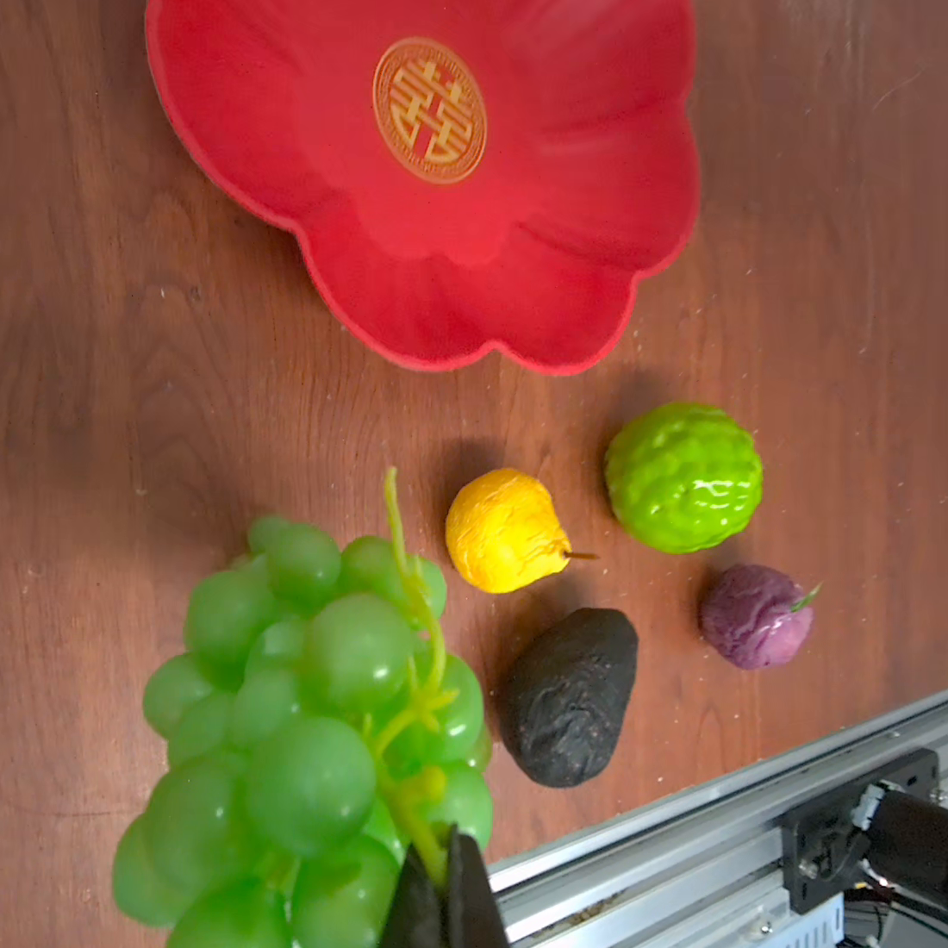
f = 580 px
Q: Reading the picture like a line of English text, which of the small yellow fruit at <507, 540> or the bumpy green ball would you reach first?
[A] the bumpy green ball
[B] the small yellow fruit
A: B
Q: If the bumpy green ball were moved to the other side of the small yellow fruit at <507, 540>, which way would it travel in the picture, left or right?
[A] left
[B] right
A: A
